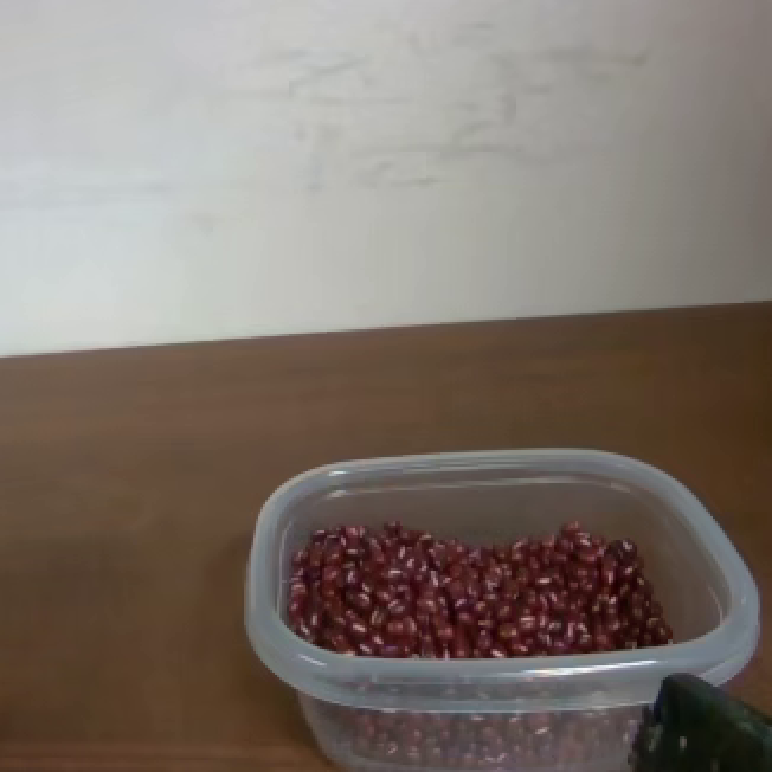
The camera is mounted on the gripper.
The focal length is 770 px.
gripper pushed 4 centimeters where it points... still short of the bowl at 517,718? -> yep
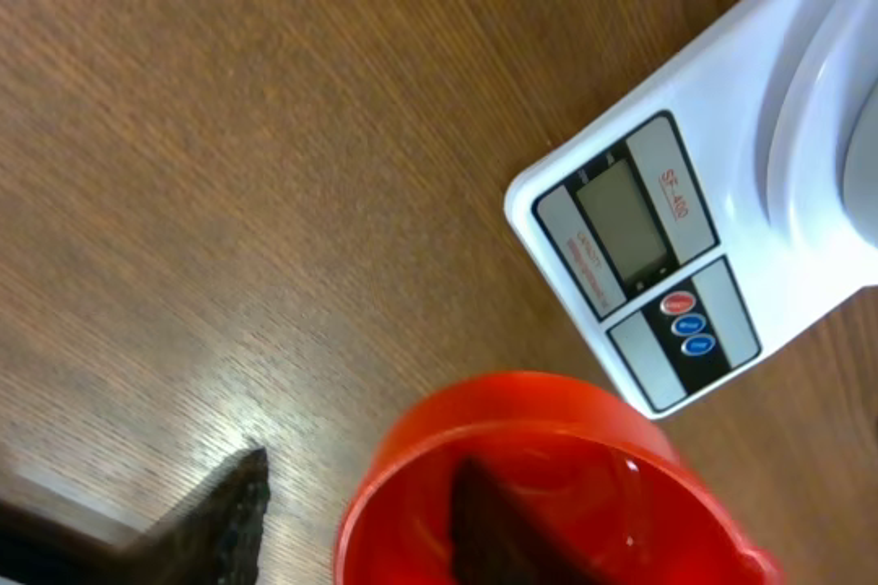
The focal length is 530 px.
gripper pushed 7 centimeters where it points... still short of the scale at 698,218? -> yep
